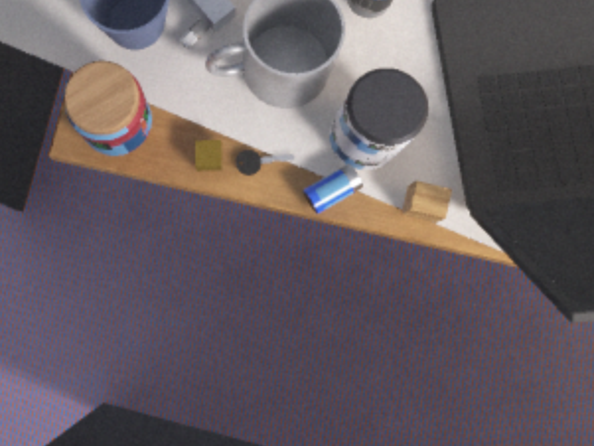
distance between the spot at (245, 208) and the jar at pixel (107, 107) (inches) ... 41.1
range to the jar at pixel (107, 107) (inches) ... 25.0
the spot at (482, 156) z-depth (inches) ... 29.3
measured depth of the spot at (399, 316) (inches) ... 66.2
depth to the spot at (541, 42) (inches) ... 30.0
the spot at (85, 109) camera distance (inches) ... 24.9
